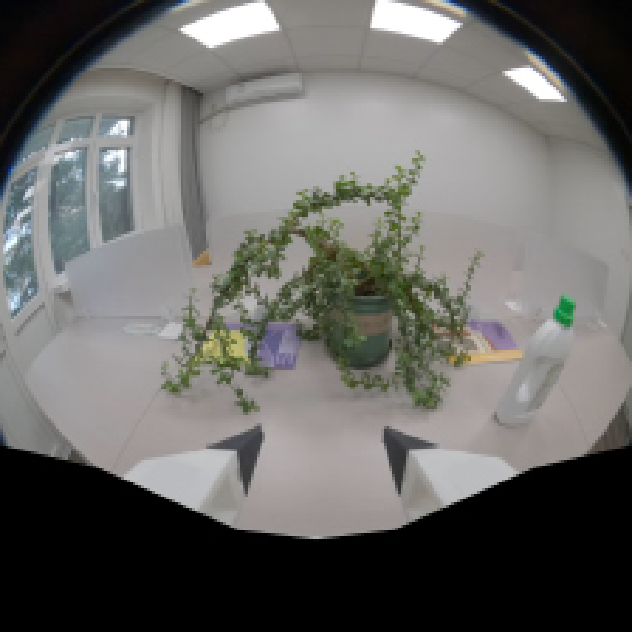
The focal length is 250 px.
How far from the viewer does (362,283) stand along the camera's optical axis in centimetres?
47.4

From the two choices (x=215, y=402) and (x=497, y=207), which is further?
(x=497, y=207)

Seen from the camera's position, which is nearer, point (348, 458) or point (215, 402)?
point (348, 458)

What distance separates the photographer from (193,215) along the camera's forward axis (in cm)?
199.2

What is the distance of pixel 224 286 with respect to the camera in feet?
1.408

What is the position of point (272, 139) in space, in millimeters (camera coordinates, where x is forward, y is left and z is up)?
(1843, 413, 1677)

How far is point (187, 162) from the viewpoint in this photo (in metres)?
1.706

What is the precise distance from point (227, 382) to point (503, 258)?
30.11 inches

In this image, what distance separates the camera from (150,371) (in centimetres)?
51.5

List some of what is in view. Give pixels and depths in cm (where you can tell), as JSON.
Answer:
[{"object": "white table", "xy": [100, 382]}, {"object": "white detergent bottle", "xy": [537, 371]}, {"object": "dark green pot", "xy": [362, 328]}, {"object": "purple booklet", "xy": [277, 342], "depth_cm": 60.8}]

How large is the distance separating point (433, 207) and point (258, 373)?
2.271m

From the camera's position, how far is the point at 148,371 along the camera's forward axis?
515mm

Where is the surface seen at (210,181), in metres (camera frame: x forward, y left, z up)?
(2.070, 1.081, 1.388)

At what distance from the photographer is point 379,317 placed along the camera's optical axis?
1.462 ft

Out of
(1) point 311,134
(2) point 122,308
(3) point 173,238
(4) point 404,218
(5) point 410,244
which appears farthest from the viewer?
(1) point 311,134

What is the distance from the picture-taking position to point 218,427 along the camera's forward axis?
0.387m

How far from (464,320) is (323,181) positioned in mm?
2006

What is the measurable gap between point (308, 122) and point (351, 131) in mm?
399
